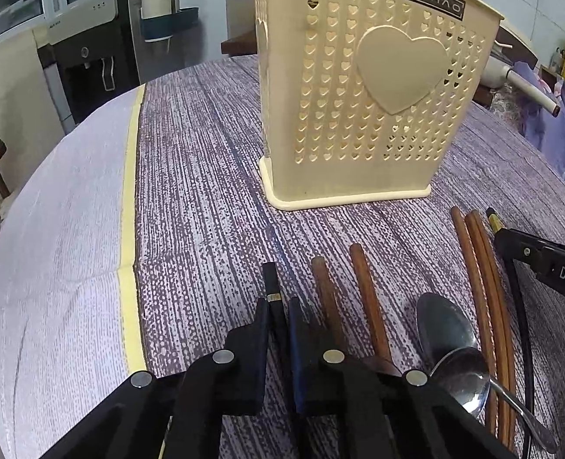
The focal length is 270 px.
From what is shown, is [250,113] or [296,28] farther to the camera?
[250,113]

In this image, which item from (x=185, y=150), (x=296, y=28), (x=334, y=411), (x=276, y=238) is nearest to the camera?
(x=334, y=411)

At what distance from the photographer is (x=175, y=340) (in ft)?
0.377

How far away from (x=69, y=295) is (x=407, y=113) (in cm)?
22.9

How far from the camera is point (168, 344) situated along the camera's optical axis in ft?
0.372

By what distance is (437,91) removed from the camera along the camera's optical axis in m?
0.120

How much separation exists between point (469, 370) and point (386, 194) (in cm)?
13.1

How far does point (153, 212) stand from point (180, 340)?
9.3 centimetres

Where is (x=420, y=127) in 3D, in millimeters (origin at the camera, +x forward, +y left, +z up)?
(140, -84, 63)

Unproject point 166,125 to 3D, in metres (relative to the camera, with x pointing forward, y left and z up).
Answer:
(0.250, 0.123, 0.112)

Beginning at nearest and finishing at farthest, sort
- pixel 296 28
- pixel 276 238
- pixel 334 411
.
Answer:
pixel 334 411, pixel 296 28, pixel 276 238

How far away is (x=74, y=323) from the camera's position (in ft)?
0.369

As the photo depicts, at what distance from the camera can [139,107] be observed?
11.10 inches

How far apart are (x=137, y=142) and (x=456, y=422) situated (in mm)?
294

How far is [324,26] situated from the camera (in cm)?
8.8

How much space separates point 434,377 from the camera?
0.294 ft

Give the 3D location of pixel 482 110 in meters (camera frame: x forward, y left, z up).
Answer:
(0.374, -0.391, 0.235)

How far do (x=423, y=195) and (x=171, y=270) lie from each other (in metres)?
0.185

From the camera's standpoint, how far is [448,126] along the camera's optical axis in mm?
142

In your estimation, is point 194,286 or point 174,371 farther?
point 194,286

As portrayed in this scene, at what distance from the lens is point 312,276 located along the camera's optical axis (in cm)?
14.2

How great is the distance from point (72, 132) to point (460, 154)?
0.479 metres

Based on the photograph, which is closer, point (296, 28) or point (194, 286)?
point (296, 28)
